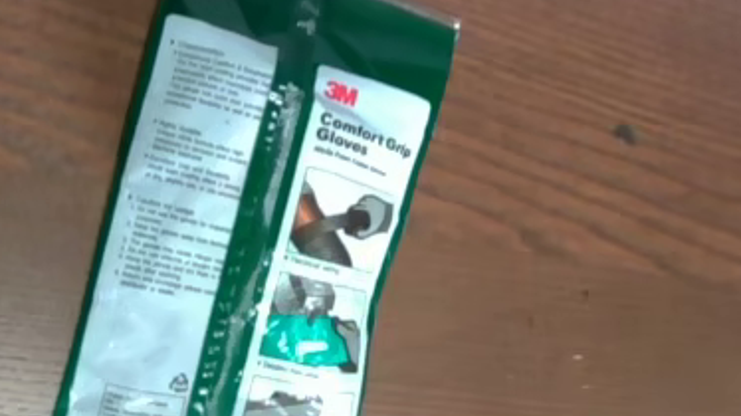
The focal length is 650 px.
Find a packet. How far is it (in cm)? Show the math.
Location: (296, 66)
Edges: (98, 249), (373, 317)
Apparent size = √((373 - 98)² + (317 - 249)²) = 283 px
True size ≈ 12.6 cm
Distance from the camera = focal length × true size / apparent size = 650 × 12.6 / 283 = 28.9 cm
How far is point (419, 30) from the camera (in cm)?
31.3
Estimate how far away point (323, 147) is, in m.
0.287
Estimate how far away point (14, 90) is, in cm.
26.4
